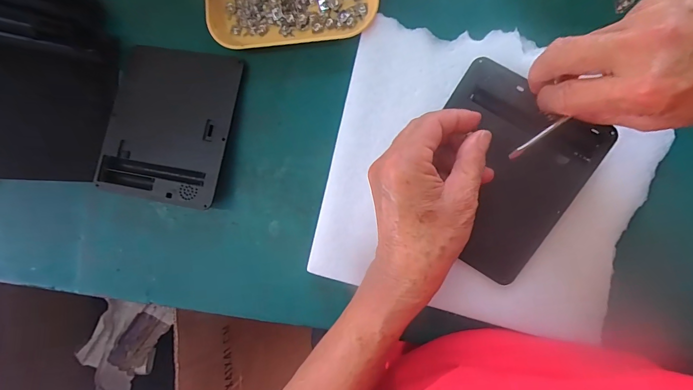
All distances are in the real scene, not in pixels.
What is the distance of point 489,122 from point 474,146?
0.04m

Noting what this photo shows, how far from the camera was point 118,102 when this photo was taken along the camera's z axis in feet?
1.07

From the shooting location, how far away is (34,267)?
0.35m

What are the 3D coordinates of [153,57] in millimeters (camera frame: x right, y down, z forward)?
(-173, -123, 324)

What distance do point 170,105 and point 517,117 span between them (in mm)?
284

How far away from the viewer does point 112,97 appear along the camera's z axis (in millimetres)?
327

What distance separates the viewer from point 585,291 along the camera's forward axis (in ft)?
0.89

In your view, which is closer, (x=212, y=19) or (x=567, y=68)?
(x=567, y=68)

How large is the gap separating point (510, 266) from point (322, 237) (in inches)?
5.76

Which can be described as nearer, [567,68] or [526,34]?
[567,68]

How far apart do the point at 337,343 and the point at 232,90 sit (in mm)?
221

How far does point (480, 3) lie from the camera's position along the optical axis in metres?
0.29

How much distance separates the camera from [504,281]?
273 millimetres

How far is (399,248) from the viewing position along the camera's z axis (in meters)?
0.22

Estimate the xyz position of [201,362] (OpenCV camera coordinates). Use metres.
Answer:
(-0.188, 0.217, 0.466)

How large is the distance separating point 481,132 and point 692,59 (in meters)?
0.10

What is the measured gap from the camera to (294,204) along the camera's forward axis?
12.22 inches

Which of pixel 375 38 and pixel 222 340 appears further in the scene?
pixel 222 340

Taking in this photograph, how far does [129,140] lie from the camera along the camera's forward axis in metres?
0.32

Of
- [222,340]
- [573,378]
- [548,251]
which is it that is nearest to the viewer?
[573,378]

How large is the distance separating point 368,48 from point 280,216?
158 mm

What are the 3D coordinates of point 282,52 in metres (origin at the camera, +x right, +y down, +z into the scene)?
(-0.055, -0.123, 0.311)

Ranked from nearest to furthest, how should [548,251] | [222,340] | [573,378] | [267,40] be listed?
[573,378]
[548,251]
[267,40]
[222,340]
